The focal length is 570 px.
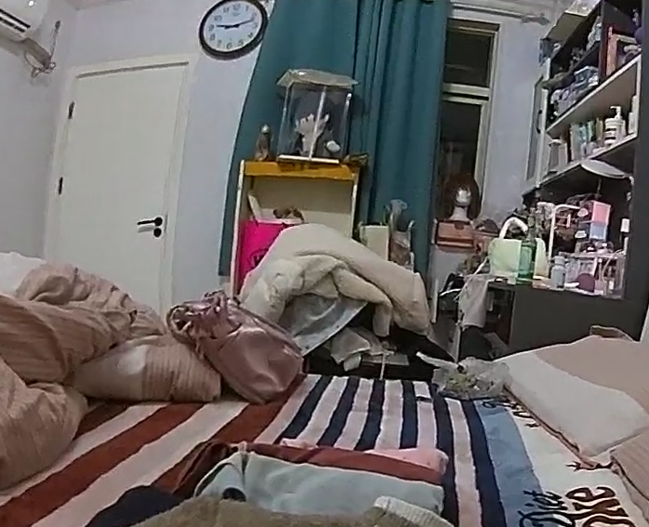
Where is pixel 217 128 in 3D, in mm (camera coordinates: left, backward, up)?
(664, -3359, 828)

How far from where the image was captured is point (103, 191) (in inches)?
135.25

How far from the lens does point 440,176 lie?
10.687 feet

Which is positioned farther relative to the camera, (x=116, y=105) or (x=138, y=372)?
(x=116, y=105)

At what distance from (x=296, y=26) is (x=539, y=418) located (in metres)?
2.83

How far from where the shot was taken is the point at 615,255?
6.162 ft

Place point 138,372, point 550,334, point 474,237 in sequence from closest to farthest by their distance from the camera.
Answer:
point 138,372, point 550,334, point 474,237

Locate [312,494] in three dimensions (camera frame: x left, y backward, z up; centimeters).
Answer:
(1.6, -51.6, -21.8)

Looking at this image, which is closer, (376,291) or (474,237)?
(376,291)

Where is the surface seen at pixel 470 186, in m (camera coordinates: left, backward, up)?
(-0.820, -3.221, 0.464)

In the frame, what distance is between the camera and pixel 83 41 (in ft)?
11.40

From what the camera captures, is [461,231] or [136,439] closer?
[136,439]

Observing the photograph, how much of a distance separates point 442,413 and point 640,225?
0.90 meters

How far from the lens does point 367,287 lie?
6.641 feet

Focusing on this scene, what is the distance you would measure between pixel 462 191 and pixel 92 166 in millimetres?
2298

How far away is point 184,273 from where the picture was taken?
335.5cm

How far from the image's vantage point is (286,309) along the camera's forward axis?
6.544 ft

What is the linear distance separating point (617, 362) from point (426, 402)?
461 mm

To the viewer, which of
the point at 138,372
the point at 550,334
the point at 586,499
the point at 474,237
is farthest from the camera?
the point at 474,237

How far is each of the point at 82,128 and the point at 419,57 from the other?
212.8 cm

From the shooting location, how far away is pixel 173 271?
3361mm

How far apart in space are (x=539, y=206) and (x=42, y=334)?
7.177 ft

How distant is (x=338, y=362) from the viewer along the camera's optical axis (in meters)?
2.03
